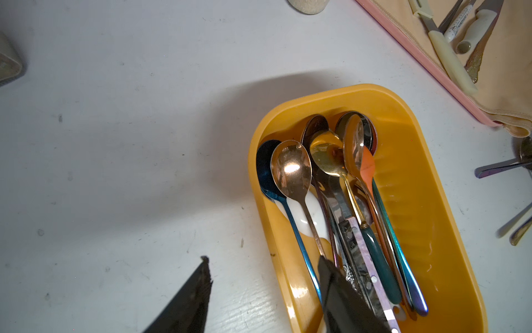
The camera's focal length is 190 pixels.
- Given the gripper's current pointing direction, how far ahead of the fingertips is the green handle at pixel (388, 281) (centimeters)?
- Something like 5.4 cm.
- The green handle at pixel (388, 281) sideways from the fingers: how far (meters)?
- 0.124 m to the right.
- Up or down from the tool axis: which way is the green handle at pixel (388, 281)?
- Shift down.
